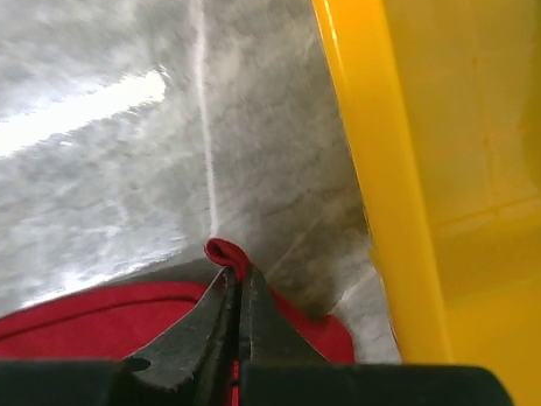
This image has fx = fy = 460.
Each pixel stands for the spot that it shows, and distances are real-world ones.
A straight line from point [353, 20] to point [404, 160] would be 2.9cm long.
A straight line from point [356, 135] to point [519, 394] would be 9.3cm long.
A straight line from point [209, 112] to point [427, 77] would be 6.9cm long.
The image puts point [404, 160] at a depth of 9.4cm.
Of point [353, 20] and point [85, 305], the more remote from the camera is point [85, 305].
